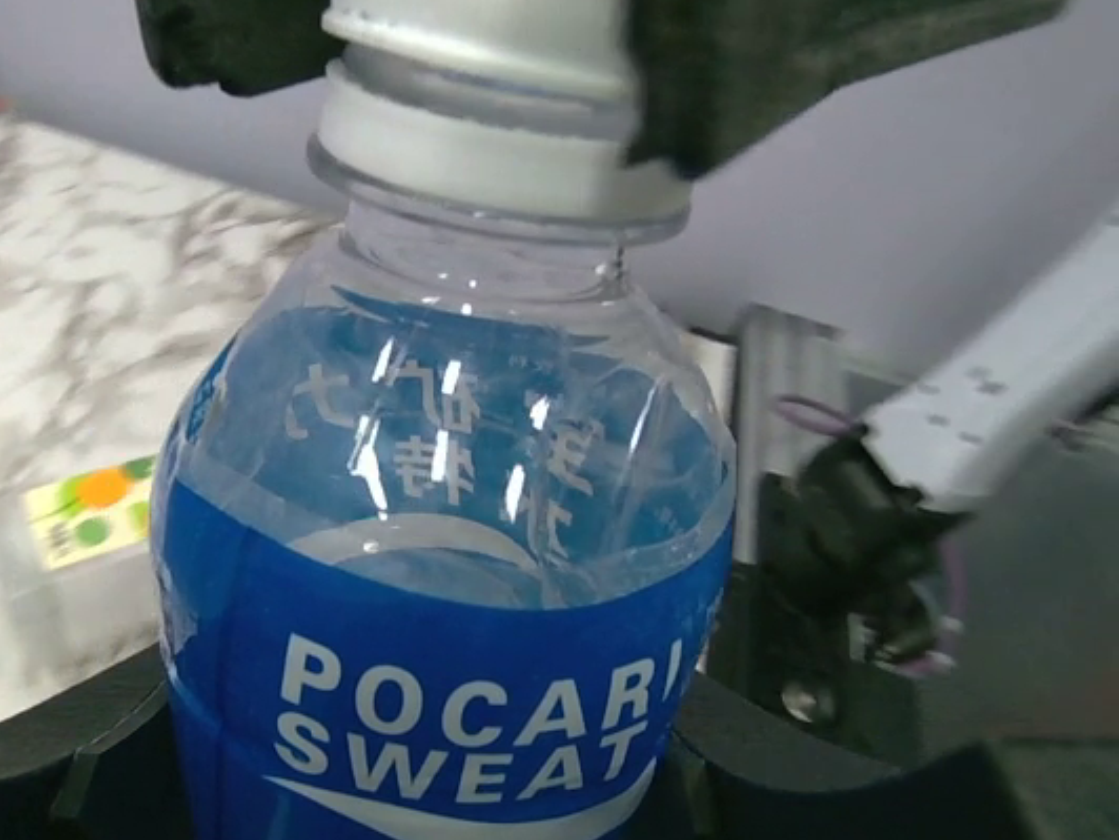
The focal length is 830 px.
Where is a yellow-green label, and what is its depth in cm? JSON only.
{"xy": [89, 516], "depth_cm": 43.0}
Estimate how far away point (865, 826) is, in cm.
4.4
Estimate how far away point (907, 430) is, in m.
0.447
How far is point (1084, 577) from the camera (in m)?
0.642
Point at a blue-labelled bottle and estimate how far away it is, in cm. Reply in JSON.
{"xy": [442, 502], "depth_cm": 6.4}
